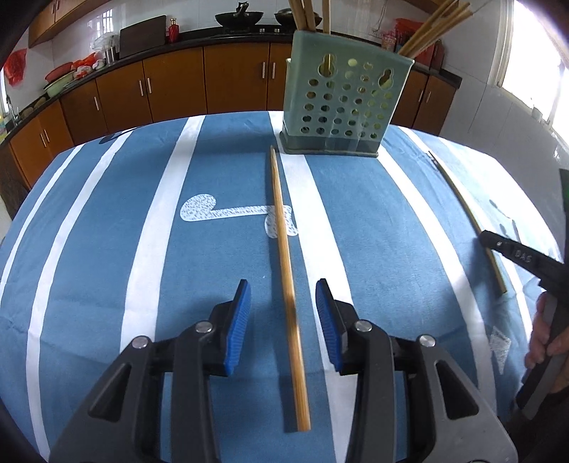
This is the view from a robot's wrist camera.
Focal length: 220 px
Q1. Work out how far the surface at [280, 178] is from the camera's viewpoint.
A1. About 213 mm

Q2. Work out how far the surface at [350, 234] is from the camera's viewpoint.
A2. About 175 mm

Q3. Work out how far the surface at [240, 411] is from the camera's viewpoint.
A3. About 90 mm

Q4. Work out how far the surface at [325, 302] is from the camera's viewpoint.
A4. About 97 mm

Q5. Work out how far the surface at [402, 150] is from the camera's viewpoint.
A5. About 291 mm

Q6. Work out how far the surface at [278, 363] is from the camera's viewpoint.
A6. About 111 mm

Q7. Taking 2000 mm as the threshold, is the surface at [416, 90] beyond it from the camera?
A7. No

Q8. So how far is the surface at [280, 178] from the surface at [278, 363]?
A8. About 165 mm

